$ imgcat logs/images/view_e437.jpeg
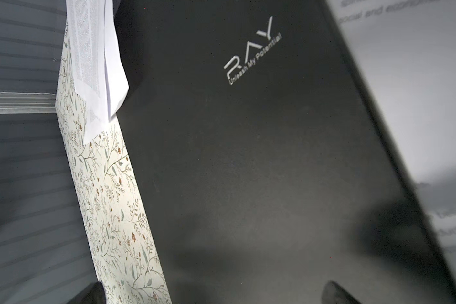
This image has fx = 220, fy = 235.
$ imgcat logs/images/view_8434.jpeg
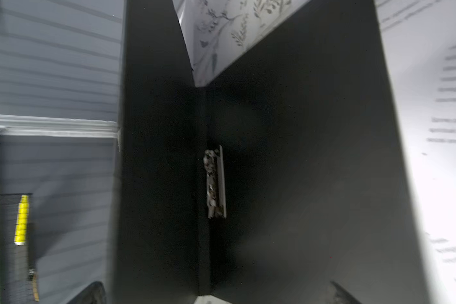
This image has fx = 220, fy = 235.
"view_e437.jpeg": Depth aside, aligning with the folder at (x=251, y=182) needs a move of 2.7 cm right and 1.1 cm up.
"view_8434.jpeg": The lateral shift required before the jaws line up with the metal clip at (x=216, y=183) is 0.5 cm right.
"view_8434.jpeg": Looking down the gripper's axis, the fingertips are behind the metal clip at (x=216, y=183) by 23.5 cm.
